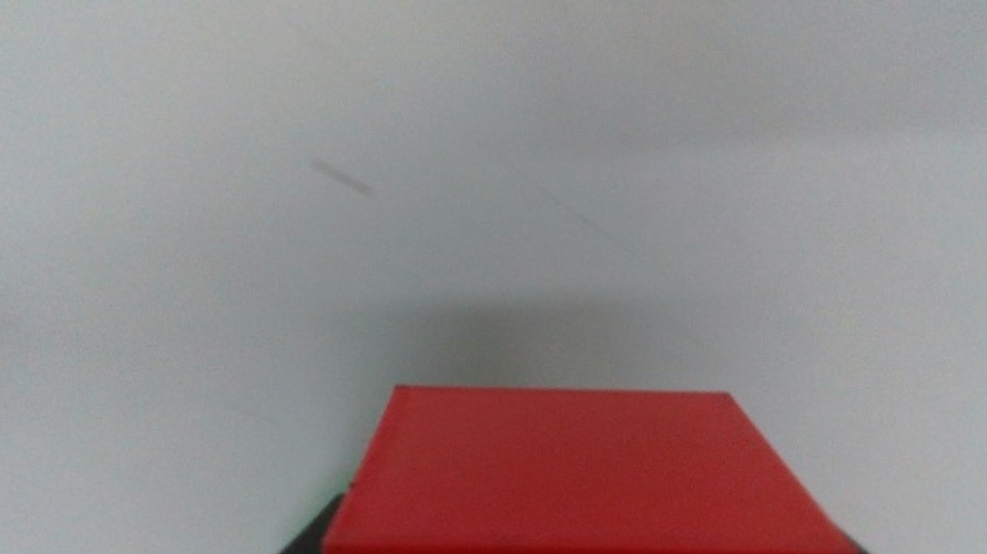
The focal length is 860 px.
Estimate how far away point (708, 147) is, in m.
0.201
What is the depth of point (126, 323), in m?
0.200
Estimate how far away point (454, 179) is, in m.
0.200
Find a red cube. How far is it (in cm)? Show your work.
Location: (587, 532)
Edge pixels: (327, 535), (843, 535)
Apparent size = 843 - 327 = 516 px
Physical size ≈ 5.4 cm
Depth = focal length × physical size / apparent size = 860 × 5.4 / 516 = 9.0 cm
